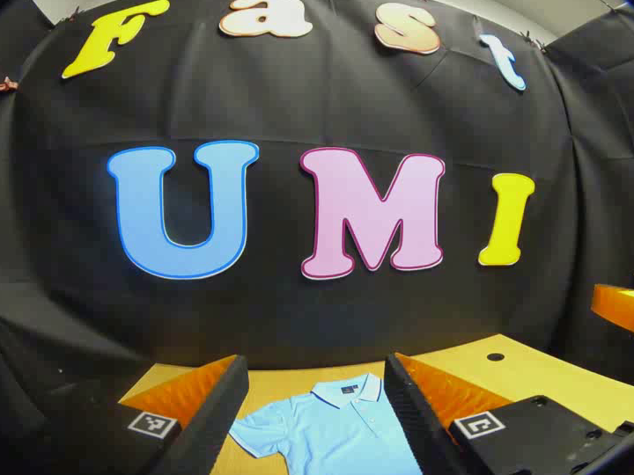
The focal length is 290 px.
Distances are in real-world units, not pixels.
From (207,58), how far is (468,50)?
74.2 cm

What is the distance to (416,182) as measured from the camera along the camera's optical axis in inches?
23.90

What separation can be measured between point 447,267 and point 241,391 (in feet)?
2.11

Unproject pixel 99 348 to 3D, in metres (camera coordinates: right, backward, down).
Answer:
(-0.578, -0.526, 0.336)

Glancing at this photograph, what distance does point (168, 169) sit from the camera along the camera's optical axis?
51.0cm

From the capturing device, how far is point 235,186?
0.54m

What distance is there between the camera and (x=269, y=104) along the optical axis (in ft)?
1.80

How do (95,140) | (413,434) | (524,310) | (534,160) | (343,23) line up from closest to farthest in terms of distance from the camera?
(413,434)
(95,140)
(343,23)
(534,160)
(524,310)

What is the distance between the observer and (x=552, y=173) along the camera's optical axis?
2.109 feet

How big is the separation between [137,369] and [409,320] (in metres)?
0.75

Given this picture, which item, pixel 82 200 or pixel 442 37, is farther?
pixel 442 37

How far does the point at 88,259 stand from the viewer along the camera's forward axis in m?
0.50

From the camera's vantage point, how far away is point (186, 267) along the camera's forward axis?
53.9 cm

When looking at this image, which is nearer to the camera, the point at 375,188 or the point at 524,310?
the point at 375,188

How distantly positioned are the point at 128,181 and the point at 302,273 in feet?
1.44

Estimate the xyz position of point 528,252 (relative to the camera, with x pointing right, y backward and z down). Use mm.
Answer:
(637, -684, 56)

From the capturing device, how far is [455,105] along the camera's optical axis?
602 millimetres
